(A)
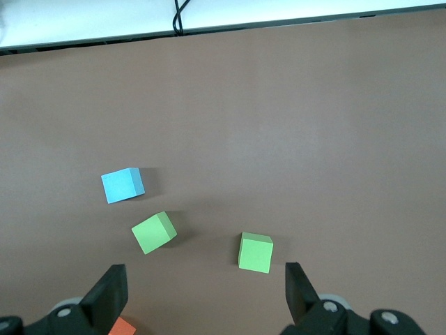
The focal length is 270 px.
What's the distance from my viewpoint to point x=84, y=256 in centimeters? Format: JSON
{"value_cm": 60.0}
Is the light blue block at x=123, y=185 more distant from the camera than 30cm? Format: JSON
{"value": true}
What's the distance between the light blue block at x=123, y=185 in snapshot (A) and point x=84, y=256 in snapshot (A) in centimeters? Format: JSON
{"value_cm": 21.0}
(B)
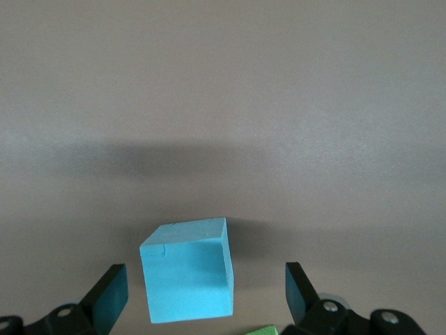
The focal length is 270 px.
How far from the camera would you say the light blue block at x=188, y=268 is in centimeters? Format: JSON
{"value_cm": 18.8}
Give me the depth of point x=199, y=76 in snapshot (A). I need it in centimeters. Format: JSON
{"value_cm": 59.5}
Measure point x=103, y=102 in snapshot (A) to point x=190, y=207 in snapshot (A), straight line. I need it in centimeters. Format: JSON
{"value_cm": 30.5}
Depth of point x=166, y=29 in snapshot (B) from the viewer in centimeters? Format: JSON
{"value_cm": 23.9}
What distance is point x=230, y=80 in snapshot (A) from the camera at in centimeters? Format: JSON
{"value_cm": 59.3}
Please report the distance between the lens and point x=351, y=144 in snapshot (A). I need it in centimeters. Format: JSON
{"value_cm": 58.4}
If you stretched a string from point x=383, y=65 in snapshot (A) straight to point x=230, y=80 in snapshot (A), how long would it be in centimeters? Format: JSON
{"value_cm": 33.6}
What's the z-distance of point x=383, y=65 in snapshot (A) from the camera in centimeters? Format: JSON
{"value_cm": 58.3}
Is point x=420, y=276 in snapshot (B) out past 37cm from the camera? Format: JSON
{"value": false}
